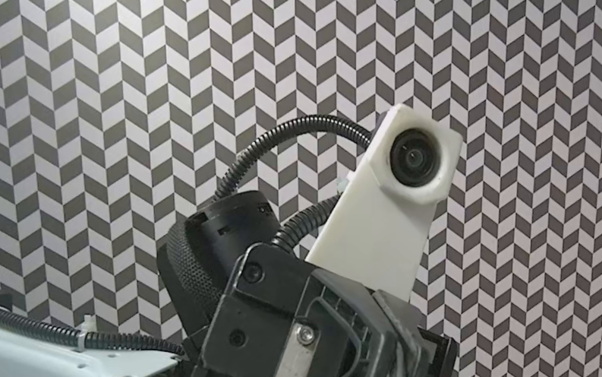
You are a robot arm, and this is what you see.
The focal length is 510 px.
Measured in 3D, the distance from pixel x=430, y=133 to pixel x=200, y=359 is 13 cm.
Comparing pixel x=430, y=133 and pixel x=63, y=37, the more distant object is pixel x=63, y=37.
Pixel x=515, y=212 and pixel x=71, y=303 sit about 58 cm from each other.
